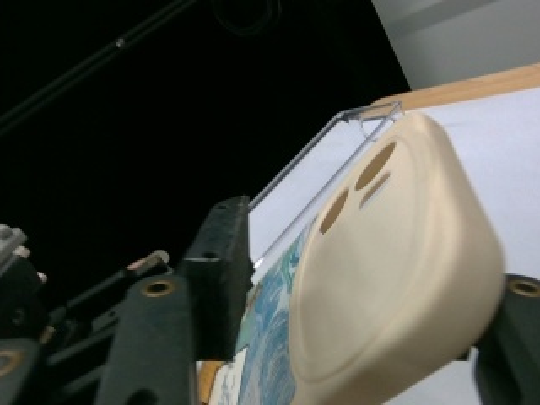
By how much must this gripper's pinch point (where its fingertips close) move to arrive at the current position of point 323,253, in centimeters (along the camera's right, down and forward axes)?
(0.2, 0.9, -0.3)

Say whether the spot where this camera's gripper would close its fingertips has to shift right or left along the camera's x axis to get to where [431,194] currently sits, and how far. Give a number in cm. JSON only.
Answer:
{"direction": "right", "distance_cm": 1.9}

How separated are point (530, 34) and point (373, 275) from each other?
158.9cm

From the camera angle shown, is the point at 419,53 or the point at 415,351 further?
the point at 419,53

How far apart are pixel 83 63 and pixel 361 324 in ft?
3.932

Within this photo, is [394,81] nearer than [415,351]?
No

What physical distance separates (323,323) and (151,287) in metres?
0.041

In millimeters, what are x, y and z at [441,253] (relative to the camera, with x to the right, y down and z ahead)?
(30, 9, 62)

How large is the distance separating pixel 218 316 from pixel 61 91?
1147 millimetres

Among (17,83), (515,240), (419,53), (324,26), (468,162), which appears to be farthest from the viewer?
(419,53)

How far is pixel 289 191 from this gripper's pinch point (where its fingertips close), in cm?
43.0

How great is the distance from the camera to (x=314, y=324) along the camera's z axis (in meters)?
0.092

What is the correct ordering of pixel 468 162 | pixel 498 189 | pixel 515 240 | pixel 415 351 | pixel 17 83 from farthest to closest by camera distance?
1. pixel 17 83
2. pixel 468 162
3. pixel 498 189
4. pixel 515 240
5. pixel 415 351

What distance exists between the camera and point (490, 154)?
1.096 ft

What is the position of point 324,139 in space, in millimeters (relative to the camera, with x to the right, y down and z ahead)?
(93, -106, 613)

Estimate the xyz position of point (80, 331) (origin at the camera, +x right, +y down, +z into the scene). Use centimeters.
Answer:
(-9.2, 6.3, 18.2)

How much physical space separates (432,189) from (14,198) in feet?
3.822

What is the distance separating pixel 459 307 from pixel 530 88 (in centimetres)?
46.1

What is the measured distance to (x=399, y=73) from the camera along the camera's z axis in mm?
1474

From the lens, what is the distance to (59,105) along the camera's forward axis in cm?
102.6

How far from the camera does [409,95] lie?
0.585m

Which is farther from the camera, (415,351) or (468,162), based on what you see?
(468,162)

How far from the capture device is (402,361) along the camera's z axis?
0.065m

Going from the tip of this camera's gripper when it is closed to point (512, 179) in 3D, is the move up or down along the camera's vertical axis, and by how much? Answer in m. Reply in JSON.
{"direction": "up", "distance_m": 0.025}

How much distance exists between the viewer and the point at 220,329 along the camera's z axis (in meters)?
0.085

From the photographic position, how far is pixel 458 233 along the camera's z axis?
0.196ft

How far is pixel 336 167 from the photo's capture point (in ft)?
1.654
